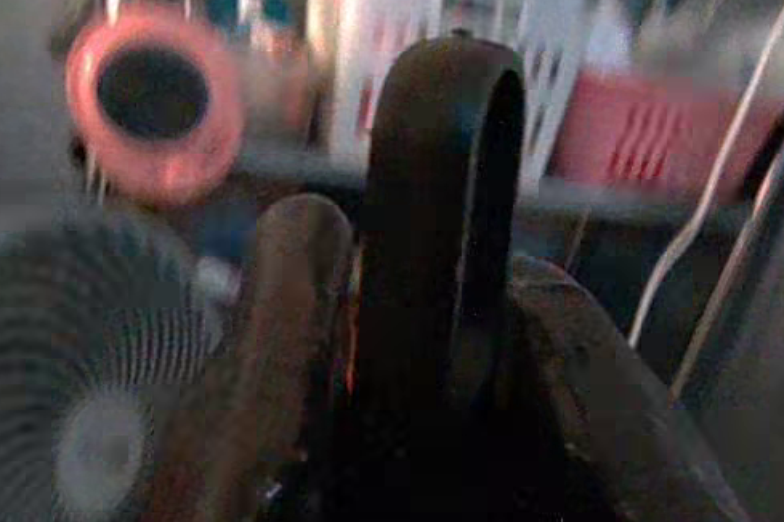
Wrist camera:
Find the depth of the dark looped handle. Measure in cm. Roughly 6 cm.
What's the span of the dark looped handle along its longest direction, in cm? Roughly 4 cm.
